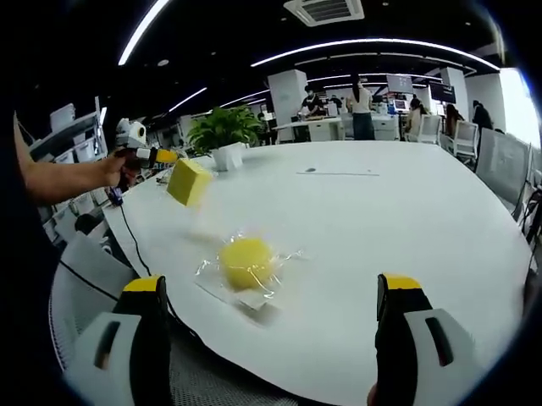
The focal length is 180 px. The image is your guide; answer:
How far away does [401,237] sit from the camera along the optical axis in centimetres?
25.0

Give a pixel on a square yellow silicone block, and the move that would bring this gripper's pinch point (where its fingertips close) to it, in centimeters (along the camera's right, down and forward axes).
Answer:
[189,182], offset (-17.4, -9.1, 19.5)

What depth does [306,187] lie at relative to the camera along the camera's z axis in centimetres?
53.7

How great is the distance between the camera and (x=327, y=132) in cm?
299.6

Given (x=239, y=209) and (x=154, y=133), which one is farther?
(x=154, y=133)

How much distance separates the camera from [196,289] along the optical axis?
24.0cm

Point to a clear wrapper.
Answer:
[222, 279]

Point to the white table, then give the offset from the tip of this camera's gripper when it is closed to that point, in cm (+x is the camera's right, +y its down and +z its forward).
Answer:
(406,245), offset (21.4, 2.1, 10.2)

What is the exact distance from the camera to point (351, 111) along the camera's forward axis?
231.4 centimetres

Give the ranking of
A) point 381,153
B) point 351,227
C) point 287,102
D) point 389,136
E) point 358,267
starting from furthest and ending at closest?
point 287,102
point 389,136
point 381,153
point 351,227
point 358,267

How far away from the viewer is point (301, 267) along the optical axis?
0.254 meters

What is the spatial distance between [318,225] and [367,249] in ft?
0.377

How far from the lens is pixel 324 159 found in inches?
30.78

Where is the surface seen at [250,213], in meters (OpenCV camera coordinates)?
(-0.055, 0.033, 0.448)

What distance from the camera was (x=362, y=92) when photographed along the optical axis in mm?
2076

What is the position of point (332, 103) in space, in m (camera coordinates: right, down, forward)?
(1.828, -2.946, 4.641)

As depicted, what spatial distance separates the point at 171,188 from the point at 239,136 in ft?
1.830

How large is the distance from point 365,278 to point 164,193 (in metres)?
0.952

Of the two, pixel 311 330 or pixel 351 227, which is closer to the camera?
pixel 311 330

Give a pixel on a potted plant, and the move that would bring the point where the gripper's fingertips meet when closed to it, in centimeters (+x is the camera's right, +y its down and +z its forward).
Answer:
[222, 135], offset (-24.9, -36.5, 66.5)

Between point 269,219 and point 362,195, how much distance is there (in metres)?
0.246

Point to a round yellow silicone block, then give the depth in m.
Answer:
[246, 260], 0.237 m
